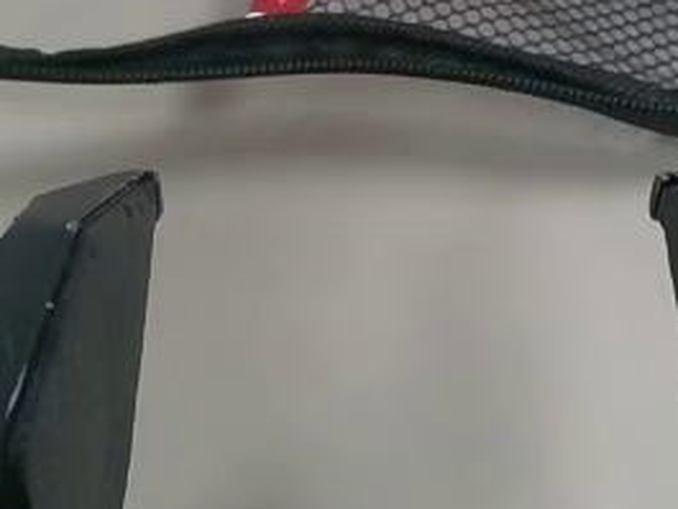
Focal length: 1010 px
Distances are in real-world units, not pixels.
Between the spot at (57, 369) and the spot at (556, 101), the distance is 14.0 centimetres.
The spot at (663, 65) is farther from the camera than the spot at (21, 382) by 13.3 centimetres.
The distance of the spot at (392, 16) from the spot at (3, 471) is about 15.2 centimetres.
